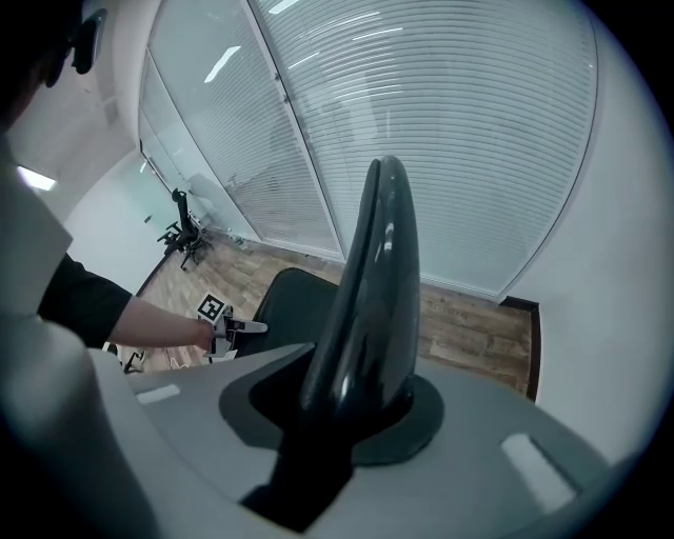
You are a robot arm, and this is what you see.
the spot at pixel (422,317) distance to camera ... 82.0 centimeters
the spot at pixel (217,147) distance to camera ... 88.5 centimeters
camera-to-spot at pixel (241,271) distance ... 160.3 centimeters
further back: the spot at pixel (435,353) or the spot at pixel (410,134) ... the spot at pixel (435,353)
